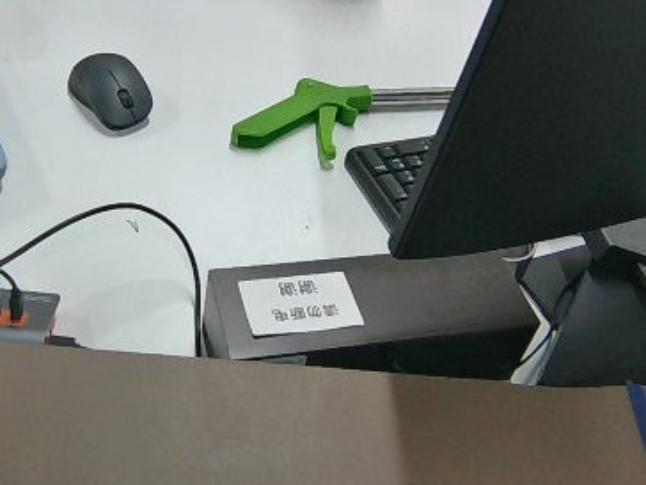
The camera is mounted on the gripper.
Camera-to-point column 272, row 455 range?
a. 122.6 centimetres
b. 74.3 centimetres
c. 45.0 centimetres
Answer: c.
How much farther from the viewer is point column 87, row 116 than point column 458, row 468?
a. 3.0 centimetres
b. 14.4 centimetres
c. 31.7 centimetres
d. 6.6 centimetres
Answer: c.
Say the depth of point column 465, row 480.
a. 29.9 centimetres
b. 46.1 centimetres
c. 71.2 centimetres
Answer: b.
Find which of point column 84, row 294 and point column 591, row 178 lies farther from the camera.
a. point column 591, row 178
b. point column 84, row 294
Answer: b.
